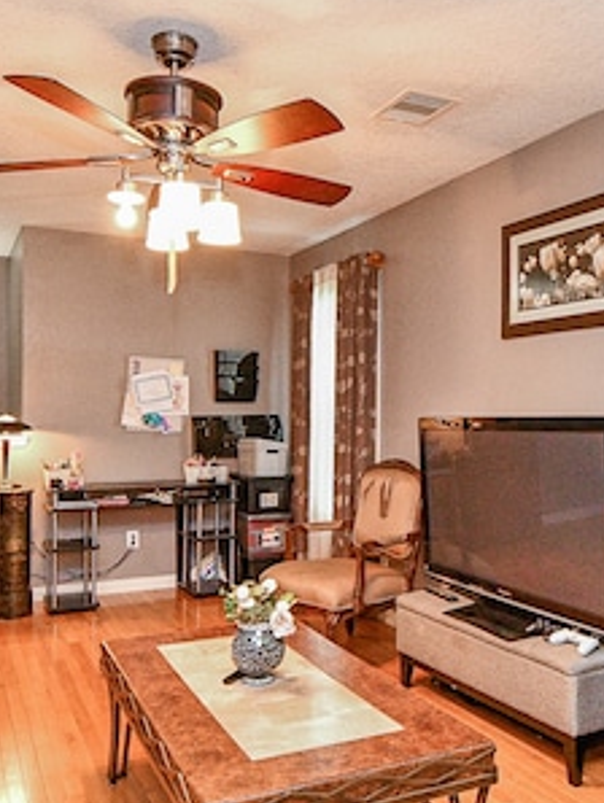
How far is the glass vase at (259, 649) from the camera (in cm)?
232.5
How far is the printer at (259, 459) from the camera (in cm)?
551.6
